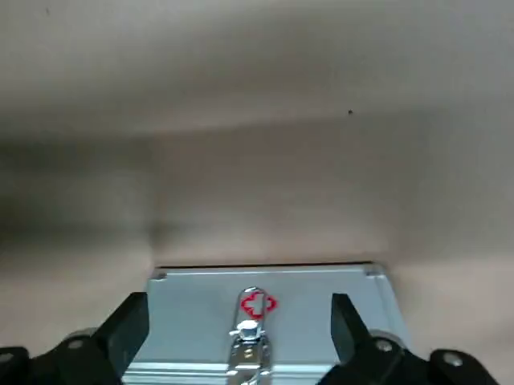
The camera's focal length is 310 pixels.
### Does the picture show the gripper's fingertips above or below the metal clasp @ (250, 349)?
above

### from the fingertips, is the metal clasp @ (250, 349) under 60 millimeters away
no

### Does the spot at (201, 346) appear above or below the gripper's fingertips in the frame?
below

